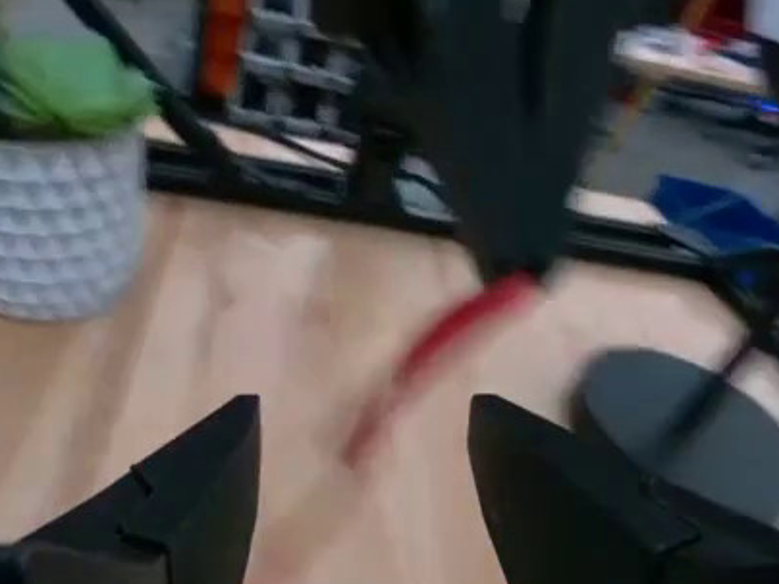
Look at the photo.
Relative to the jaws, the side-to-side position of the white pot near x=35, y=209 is 167 mm to the left.
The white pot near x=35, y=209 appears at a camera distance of 364 mm.
